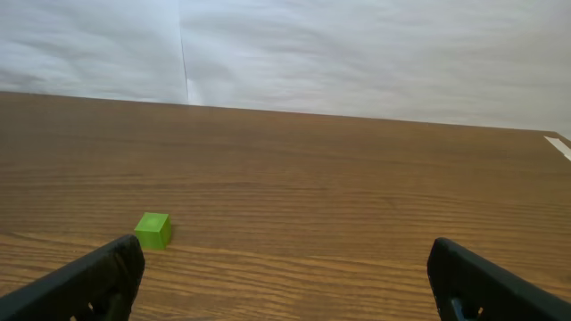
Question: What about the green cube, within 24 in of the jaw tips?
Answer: Yes.

